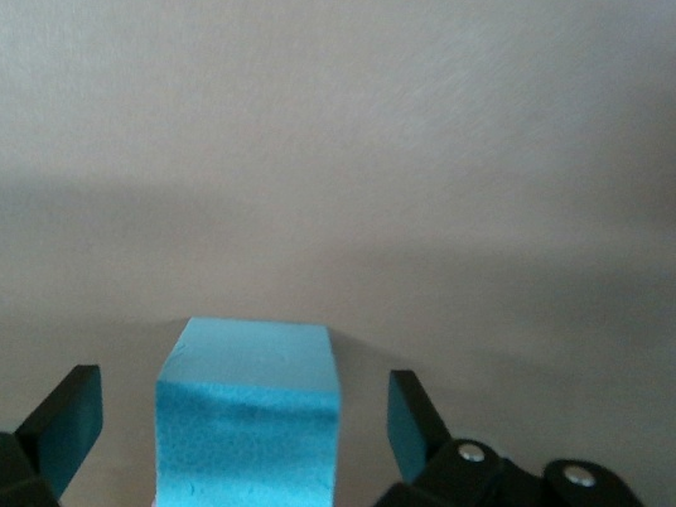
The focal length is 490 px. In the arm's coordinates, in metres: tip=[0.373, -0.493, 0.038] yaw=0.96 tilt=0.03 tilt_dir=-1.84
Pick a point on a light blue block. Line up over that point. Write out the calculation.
Light blue block: at (245, 390)
Spot straight below the gripper: (245, 394)
Offset right in the image ~ 0.001 m
Offset up in the image ~ 0.008 m
Image right, in the arm's axes = (cos(yaw), sin(yaw)) = (cos(0.96), sin(0.96)) = (0.574, 0.819)
Image up, in the arm's axes = (-sin(yaw), cos(yaw)) = (-0.819, 0.574)
Move = offset right * image right + offset up * image up = 0.001 * (0.574, 0.819) + 0.008 * (-0.819, 0.574) = (-0.006, 0.005) m
Target = tip + move = (0.373, -0.493) + (-0.006, 0.005) = (0.367, -0.488) m
Length of the move = sqrt((-0.006)**2 + 0.005**2) = 0.008 m
Lined up to begin with (within 0.02 m)? 0.008 < 0.02, so yes
